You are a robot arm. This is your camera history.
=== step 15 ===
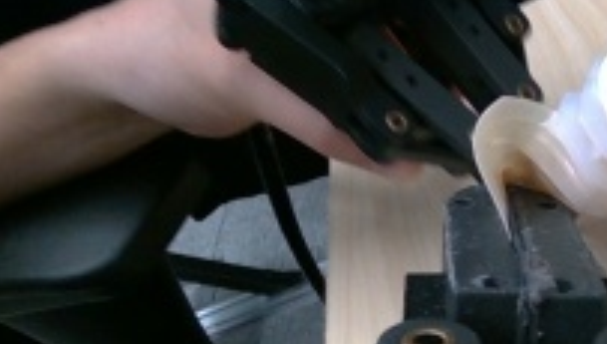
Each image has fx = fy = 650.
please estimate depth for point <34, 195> roughly 0.345 metres
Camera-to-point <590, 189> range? roughly 0.099 metres
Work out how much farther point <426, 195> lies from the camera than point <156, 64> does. roughly 0.045 metres
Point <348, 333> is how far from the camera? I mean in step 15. roughly 0.259 metres
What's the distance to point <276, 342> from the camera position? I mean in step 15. roughly 1.238 metres
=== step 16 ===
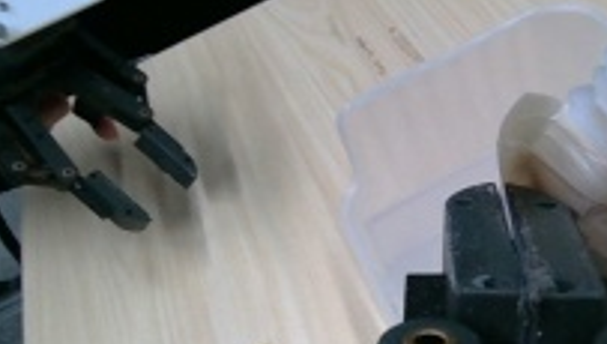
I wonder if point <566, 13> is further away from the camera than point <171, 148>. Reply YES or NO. NO
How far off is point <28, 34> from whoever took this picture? roughly 0.340 metres
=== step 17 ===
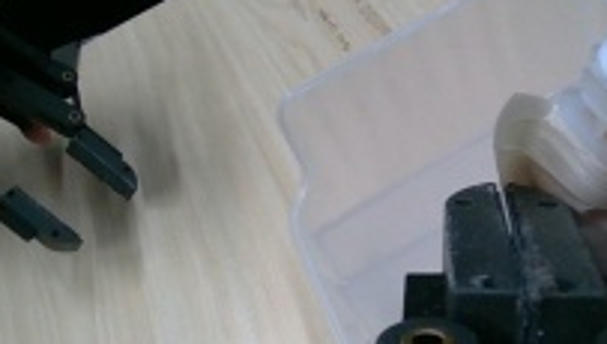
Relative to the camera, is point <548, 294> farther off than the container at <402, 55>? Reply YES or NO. NO
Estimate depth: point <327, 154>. roughly 0.263 metres
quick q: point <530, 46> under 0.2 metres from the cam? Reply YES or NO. NO
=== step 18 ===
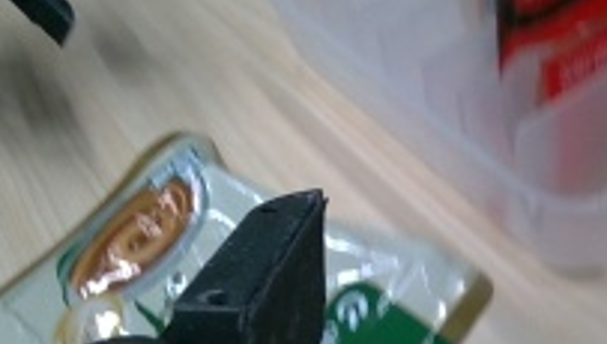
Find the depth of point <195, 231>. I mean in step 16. roughly 0.410 metres
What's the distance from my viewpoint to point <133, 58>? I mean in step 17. roughly 0.485 metres
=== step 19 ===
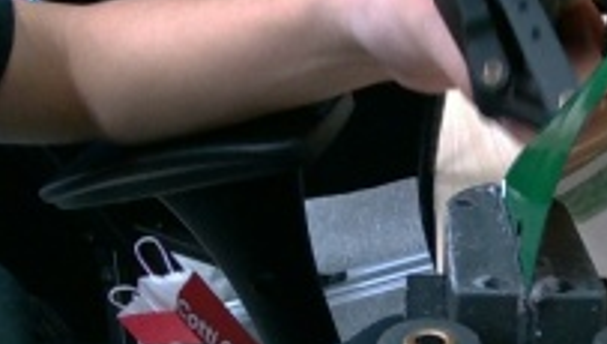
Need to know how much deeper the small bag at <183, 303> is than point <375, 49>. roughly 0.885 metres
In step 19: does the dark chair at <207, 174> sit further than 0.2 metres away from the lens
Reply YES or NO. YES
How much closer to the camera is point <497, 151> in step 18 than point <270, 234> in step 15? 1.239 metres
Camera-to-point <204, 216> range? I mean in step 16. roughly 0.416 metres
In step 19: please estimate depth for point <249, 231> roughly 0.469 metres
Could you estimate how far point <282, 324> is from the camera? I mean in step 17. roughly 0.298 metres
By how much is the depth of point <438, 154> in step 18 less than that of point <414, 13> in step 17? 0.139 metres
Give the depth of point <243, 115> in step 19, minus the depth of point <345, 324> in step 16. 0.089 metres
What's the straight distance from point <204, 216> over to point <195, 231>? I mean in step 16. roughly 0.011 metres
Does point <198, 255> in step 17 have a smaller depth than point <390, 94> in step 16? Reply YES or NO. NO
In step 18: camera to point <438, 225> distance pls roughly 0.259 metres
